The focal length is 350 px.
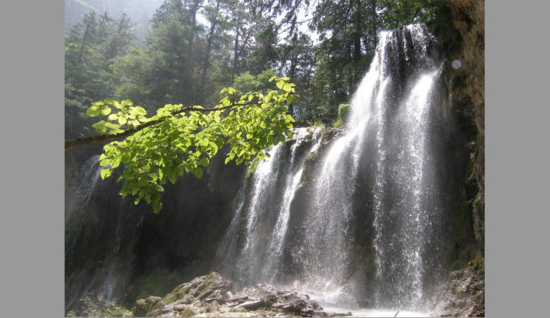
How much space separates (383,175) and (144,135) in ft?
21.6

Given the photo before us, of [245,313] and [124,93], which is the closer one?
[245,313]

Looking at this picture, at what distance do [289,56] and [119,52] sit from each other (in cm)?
1754

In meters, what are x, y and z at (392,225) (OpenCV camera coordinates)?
(2.57, 1.46, 7.76)

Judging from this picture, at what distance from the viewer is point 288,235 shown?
970 cm

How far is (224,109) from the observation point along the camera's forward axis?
3297mm

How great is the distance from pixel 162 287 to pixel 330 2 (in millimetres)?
11347

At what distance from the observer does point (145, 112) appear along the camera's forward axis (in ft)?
9.22

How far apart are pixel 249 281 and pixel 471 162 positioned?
6.62 metres

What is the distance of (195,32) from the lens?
21.9 m

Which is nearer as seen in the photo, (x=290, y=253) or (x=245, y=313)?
(x=245, y=313)

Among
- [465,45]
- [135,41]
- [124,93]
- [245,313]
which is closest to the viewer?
[245,313]

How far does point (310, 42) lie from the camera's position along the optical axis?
16.9 metres

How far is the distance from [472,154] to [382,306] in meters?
3.71

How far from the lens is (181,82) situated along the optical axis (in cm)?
1909

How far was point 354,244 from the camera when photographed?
8.31 meters

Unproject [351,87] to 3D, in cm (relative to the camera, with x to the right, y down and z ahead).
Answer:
(326, -306, 1506)

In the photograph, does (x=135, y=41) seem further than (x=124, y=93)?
Yes

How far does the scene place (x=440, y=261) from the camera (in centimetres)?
692

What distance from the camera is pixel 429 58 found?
1024 centimetres

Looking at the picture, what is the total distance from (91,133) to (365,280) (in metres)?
16.4

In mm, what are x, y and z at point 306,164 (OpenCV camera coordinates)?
(906, 169, 10242)

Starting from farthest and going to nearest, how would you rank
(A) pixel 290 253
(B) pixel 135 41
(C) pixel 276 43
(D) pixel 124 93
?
(B) pixel 135 41 → (D) pixel 124 93 → (C) pixel 276 43 → (A) pixel 290 253
